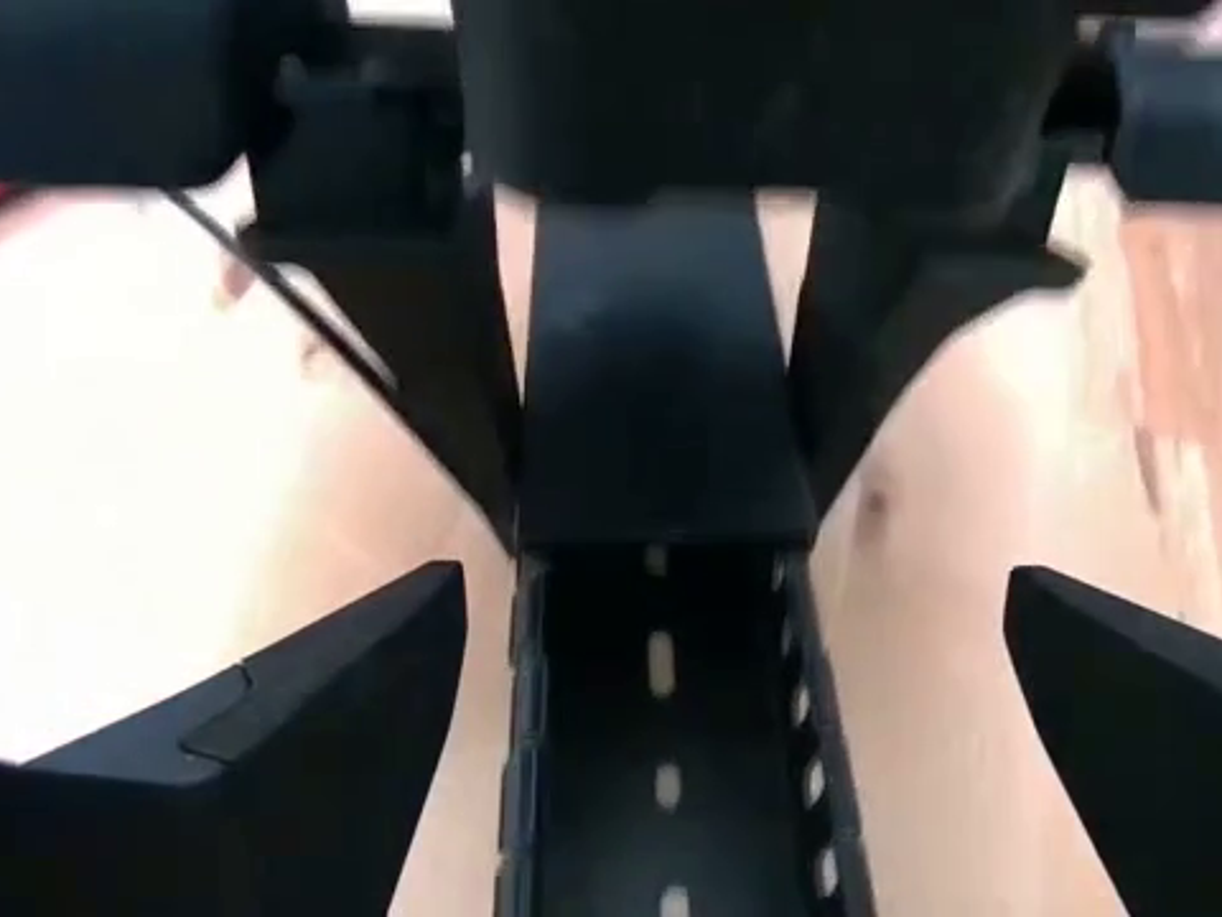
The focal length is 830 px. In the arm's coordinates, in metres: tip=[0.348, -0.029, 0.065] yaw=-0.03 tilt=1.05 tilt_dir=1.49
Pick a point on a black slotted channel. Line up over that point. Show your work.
Black slotted channel: at (665, 689)
Spot straight below the gripper: (716, 724)
Offset right in the image ~ -0.008 m
Offset up in the image ~ 0.006 m
Image right, in the arm's axes = (cos(yaw), sin(yaw)) = (cos(-0.03), sin(-0.03)) = (1.000, -0.030)
Image up, in the arm's axes = (-sin(yaw), cos(yaw)) = (0.030, 1.000)
Move = offset right * image right + offset up * image up = -0.008 * (1.000, -0.030) + 0.006 * (0.030, 1.000) = (-0.008, 0.006) m
Goal = tip + move = (0.348, -0.029) + (-0.008, 0.006) = (0.340, -0.023) m
Length of the move = sqrt((-0.008)**2 + 0.006**2) = 0.010 m
Lined up already (within 0.02 m)? 0.010 < 0.02, so yes
